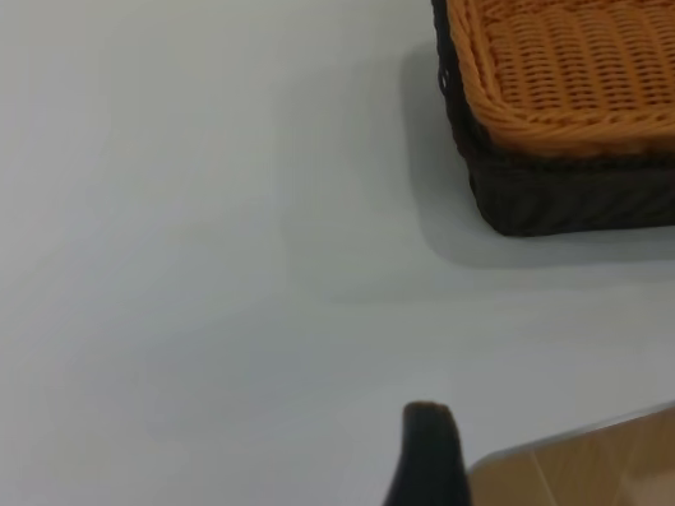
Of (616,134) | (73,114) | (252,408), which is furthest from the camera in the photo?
(73,114)

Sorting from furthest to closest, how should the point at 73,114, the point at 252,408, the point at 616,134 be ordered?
the point at 73,114, the point at 252,408, the point at 616,134

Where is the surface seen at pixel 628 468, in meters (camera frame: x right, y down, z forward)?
(0.493, 0.367, 1.325)

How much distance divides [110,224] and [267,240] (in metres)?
0.111

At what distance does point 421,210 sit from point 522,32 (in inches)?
5.62

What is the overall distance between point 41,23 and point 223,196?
22.3 cm

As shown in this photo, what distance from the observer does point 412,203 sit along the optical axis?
0.561 metres

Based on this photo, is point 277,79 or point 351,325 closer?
point 351,325

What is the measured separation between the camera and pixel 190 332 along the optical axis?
51.3 cm

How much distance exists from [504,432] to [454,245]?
135 millimetres

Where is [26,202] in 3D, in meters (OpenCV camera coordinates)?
(-0.220, -0.036, 0.559)

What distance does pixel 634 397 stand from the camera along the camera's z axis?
494 mm

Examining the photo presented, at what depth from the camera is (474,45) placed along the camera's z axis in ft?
1.488

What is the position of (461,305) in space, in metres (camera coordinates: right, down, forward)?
(0.083, 0.035, 0.523)

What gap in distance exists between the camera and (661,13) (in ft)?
1.849

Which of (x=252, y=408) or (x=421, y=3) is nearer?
(x=252, y=408)

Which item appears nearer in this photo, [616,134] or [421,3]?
[616,134]

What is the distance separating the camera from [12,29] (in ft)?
2.079

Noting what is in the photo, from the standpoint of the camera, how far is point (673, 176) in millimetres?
455

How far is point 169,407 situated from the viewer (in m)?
0.489

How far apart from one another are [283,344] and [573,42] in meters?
0.291

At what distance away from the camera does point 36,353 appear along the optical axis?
50.5 centimetres

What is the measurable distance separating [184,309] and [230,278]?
3.7cm
